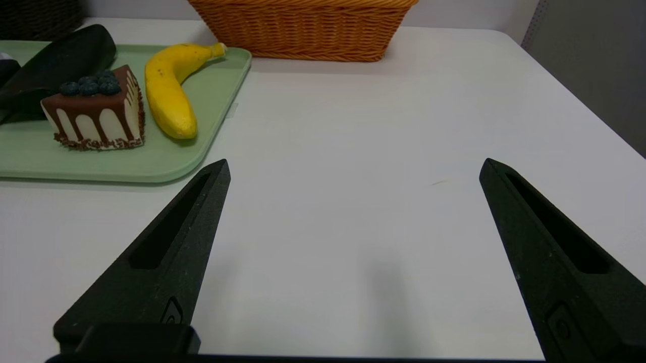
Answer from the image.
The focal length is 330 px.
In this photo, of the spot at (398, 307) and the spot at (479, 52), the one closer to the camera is the spot at (398, 307).
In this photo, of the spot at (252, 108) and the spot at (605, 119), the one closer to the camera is the spot at (252, 108).
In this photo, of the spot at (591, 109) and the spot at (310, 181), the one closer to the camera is the spot at (310, 181).
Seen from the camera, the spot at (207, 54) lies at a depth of 41.3 centimeters.
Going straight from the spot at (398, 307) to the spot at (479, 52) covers 44.4 centimeters.
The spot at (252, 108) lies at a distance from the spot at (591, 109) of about 73.7 centimeters.
